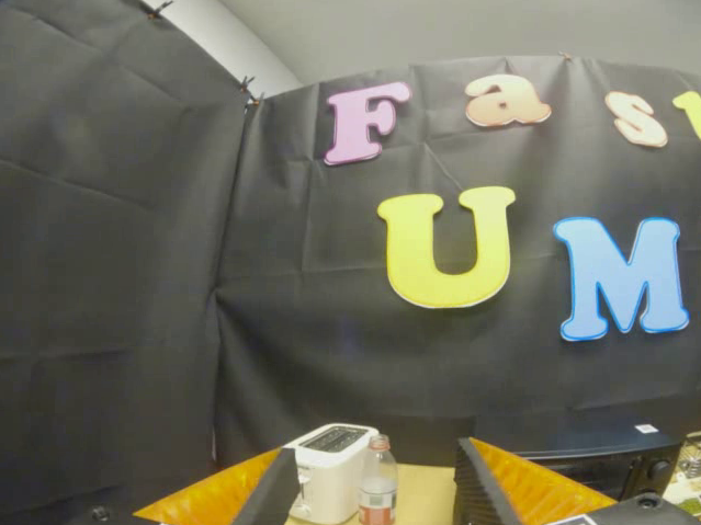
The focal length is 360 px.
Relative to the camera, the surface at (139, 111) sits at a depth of 85.4 centimeters.
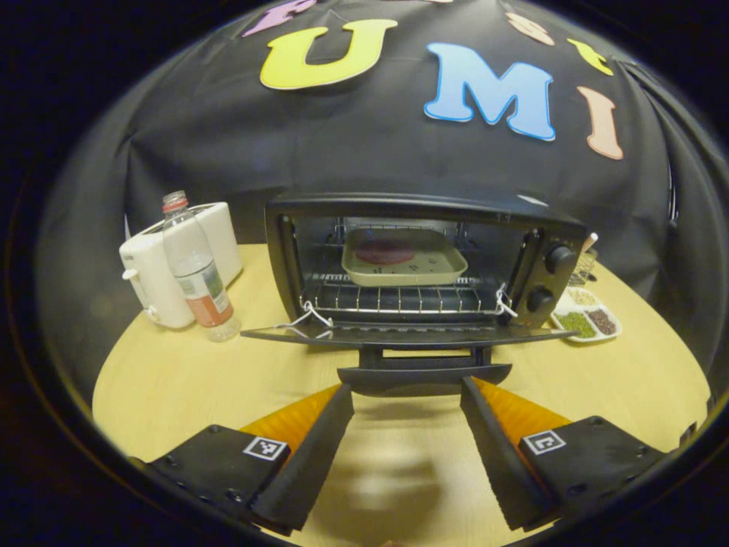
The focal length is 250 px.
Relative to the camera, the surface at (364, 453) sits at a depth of 16.1 centimeters.
